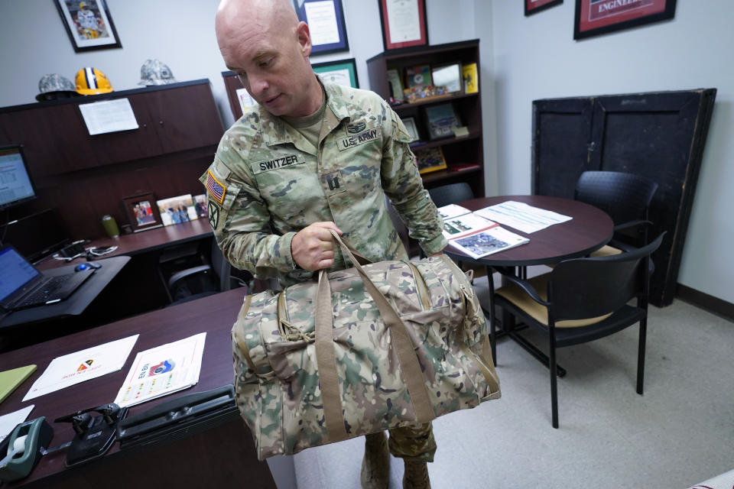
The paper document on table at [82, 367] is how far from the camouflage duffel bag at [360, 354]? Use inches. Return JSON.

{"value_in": 30.5}

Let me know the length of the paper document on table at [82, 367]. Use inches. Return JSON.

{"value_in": 12.9}

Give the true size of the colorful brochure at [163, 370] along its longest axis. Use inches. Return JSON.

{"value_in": 10.5}

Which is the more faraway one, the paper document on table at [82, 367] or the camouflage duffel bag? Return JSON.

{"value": "paper document on table"}

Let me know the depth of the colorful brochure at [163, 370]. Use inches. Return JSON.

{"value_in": 38.9}

